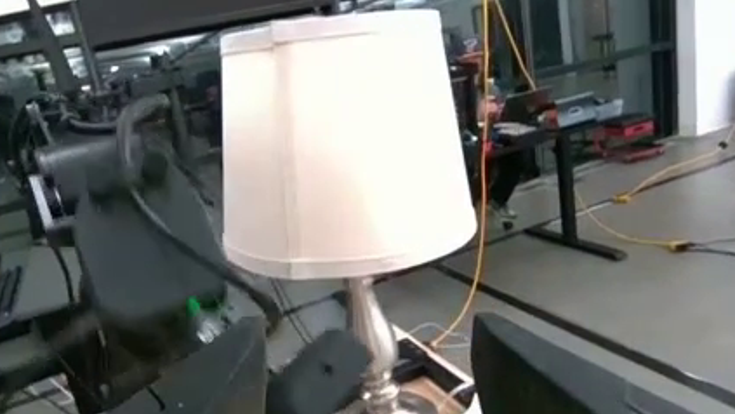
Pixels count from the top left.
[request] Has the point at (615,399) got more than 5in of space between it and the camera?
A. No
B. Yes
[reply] A
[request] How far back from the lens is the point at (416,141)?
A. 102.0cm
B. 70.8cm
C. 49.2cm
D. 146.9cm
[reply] C
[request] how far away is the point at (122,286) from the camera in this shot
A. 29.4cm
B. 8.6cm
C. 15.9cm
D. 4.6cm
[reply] A
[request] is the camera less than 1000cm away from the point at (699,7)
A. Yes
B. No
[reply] A
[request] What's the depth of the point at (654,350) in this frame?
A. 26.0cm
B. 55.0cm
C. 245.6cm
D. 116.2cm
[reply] C
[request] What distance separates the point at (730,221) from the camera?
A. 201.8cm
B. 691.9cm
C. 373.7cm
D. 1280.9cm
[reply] C
